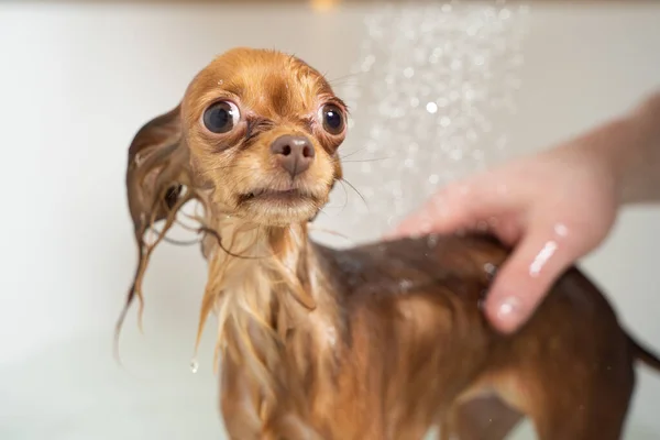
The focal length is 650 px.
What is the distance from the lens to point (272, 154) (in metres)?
0.27

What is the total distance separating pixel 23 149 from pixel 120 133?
133 mm

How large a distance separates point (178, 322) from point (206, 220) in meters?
0.15

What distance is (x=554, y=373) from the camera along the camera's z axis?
47 cm

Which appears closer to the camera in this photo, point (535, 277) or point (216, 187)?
point (216, 187)

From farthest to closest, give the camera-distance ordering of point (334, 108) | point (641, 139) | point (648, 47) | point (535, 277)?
point (648, 47) → point (641, 139) → point (535, 277) → point (334, 108)

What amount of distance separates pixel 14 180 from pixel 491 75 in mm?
463

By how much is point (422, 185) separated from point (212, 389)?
29cm

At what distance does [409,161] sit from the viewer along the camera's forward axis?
24.2 inches

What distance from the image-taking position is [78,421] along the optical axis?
52 centimetres

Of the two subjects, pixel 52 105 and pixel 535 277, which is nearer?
pixel 535 277

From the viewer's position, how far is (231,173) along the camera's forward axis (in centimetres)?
28

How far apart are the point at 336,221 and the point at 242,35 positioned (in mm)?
201

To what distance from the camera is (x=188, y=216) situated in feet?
1.17

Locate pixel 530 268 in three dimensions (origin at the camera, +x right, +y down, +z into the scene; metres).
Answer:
(0.14, 0.04, 0.47)

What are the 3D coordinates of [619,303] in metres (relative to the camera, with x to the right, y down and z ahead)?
(0.28, 0.08, 0.64)

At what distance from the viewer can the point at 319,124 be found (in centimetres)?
29

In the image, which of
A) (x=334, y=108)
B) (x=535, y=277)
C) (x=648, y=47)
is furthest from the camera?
(x=648, y=47)

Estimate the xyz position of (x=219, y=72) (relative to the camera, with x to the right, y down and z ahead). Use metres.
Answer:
(-0.05, -0.07, 0.30)

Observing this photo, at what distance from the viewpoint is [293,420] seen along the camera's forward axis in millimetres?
389

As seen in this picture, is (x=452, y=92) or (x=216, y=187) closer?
(x=216, y=187)

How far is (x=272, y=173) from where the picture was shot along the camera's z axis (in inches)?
10.6

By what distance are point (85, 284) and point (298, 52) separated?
0.26m
